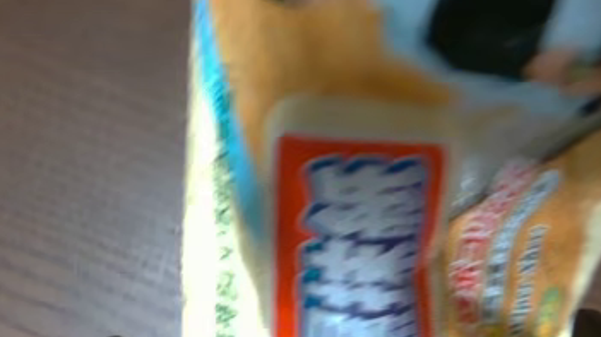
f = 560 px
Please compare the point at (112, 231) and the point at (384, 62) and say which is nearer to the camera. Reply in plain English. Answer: That's the point at (384, 62).
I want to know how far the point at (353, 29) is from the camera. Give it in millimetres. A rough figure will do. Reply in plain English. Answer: It's 105 mm away.
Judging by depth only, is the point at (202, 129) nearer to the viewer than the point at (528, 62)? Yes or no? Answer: no
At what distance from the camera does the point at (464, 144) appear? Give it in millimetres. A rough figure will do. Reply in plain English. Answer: Close to 114 mm.
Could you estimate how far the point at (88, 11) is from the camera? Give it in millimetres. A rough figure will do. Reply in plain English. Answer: I'd say 163 mm.
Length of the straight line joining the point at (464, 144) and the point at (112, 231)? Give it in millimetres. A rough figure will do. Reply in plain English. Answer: roughly 113 mm
